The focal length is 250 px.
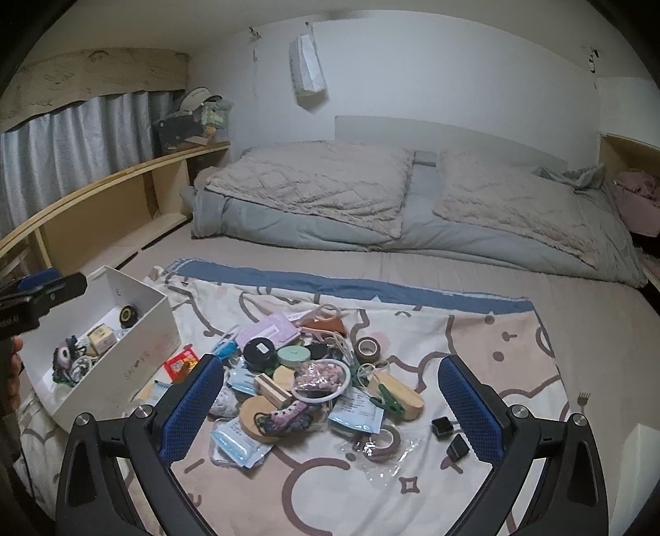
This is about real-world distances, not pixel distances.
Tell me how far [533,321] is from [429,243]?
419 mm

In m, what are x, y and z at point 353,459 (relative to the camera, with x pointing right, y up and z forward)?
(0.026, -0.220, 0.255)

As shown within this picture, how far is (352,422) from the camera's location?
11.29 inches

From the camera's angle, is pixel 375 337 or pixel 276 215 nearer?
pixel 375 337

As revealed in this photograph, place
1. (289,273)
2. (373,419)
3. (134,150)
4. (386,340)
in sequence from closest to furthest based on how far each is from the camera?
(373,419), (386,340), (289,273), (134,150)

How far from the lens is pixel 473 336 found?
41.8 cm

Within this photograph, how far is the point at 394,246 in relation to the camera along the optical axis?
77.9cm

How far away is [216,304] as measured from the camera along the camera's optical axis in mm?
492

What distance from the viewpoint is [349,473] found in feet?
0.79

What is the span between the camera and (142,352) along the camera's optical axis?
320mm

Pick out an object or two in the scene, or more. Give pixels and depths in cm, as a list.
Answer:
- box [140, 326]: 31.7 cm

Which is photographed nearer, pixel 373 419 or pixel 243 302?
pixel 373 419

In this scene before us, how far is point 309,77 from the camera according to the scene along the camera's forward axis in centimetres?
93.4

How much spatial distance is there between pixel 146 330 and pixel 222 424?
196 mm

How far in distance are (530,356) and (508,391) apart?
0.10 m

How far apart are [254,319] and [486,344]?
1.432 feet

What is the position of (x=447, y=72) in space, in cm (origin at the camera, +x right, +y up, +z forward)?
(52.2, 93.0, 78.7)

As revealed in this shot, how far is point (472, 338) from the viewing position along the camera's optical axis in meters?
0.41
